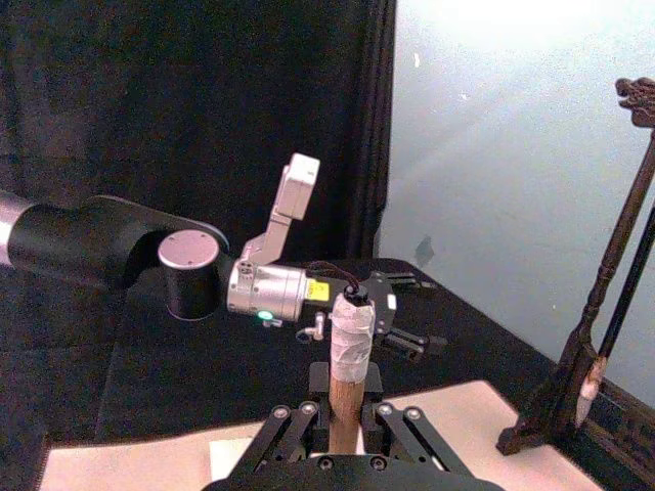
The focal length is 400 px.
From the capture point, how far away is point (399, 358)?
570 mm

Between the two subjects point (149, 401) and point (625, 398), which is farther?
point (149, 401)

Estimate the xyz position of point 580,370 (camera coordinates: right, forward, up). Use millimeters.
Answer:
(244, 381, -119)

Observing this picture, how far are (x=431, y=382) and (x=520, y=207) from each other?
0.325 m

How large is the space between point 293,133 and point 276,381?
638 mm

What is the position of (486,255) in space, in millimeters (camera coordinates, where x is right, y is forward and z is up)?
(291, 725, -17)

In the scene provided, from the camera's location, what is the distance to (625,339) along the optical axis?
0.503 m

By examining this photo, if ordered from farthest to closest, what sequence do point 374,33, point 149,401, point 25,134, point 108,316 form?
point 374,33
point 108,316
point 25,134
point 149,401

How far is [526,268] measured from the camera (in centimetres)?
64.3

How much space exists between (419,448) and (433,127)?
827mm

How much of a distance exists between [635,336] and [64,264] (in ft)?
2.141

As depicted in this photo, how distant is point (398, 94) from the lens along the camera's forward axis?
38.23 inches

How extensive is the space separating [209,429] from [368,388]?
330mm

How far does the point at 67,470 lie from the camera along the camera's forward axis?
0.349 meters

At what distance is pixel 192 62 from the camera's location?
0.832m

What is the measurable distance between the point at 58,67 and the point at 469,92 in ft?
2.516

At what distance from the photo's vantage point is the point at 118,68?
0.783 meters

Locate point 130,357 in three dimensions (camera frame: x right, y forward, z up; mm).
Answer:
(-249, 513, -143)

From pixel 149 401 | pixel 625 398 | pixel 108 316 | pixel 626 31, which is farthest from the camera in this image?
pixel 108 316

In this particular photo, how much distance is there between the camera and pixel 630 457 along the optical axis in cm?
34.2

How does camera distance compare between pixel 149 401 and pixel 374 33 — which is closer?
pixel 149 401

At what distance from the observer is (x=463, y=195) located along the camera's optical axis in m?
0.777

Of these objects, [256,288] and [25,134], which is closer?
[256,288]
